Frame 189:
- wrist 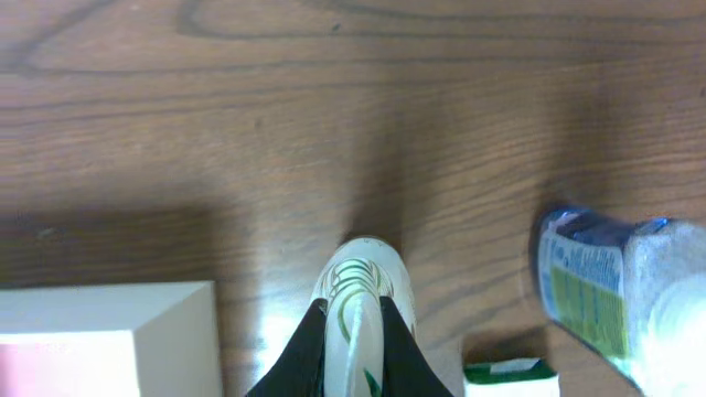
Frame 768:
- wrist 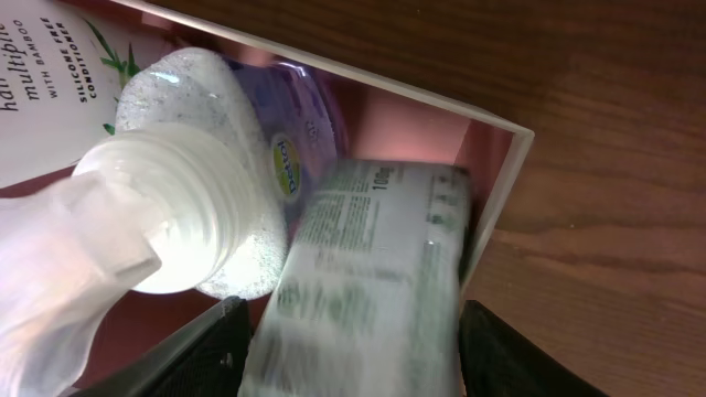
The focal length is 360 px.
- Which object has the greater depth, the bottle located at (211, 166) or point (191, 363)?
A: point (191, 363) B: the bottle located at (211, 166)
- B
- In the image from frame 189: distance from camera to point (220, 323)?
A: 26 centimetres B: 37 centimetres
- A
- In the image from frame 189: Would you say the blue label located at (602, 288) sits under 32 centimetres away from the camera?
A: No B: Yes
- B
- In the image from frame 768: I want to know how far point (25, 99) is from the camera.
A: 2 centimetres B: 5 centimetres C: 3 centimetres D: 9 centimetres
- D
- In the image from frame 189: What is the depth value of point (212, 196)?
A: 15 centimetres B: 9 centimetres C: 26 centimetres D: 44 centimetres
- C
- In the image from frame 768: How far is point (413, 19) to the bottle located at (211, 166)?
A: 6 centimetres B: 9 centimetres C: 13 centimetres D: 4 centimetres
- C
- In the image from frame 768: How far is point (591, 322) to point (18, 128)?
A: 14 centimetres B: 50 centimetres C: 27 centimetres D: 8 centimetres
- C
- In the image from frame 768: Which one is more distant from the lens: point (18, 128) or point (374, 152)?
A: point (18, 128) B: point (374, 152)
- B
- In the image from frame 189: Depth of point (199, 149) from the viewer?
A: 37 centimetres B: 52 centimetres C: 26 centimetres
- C
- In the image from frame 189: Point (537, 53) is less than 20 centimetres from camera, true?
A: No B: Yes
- A
